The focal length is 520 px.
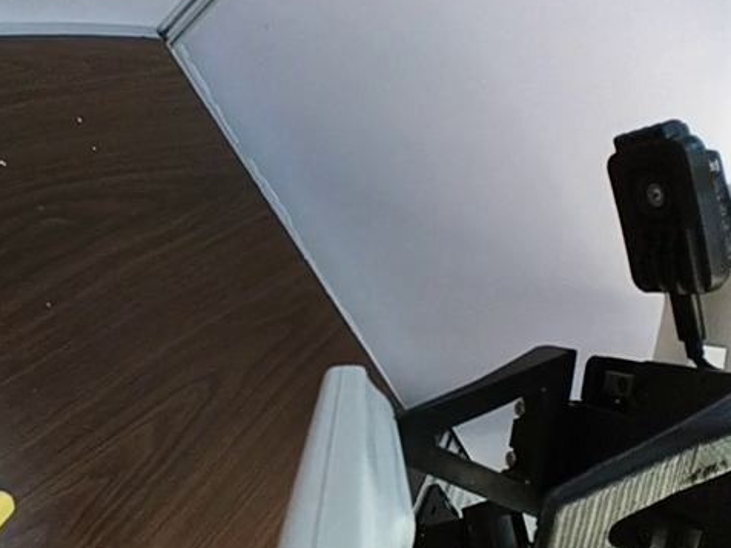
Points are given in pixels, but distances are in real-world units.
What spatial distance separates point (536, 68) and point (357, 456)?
22.69 inches

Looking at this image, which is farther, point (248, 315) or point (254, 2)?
point (254, 2)

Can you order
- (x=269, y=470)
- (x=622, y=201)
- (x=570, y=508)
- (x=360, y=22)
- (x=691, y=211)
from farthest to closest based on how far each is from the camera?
(x=360, y=22) → (x=269, y=470) → (x=622, y=201) → (x=691, y=211) → (x=570, y=508)

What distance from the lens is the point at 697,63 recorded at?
48.5cm

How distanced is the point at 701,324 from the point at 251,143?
2.129ft

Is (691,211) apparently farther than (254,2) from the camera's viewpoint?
No

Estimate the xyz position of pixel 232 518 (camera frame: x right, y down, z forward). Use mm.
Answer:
(-111, 202, 388)

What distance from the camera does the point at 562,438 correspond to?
0.179 meters

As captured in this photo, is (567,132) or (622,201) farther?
(567,132)

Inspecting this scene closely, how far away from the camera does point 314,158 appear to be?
0.682 m

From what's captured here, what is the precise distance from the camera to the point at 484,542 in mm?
478

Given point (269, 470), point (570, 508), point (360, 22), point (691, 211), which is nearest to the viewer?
point (570, 508)

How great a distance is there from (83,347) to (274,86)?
451mm

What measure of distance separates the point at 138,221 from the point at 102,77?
198 millimetres

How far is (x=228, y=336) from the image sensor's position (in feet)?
1.612

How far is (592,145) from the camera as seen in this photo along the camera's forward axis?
1.836ft

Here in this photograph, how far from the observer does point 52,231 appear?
379 mm

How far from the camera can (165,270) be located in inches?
18.26

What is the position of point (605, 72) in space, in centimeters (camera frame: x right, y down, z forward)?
(27.7, -23.7, 52.8)

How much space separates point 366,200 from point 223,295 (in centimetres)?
24.8

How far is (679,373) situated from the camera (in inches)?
5.56

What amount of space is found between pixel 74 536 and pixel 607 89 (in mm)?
666

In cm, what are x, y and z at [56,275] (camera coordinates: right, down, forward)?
(-24.7, -0.3, 36.4)
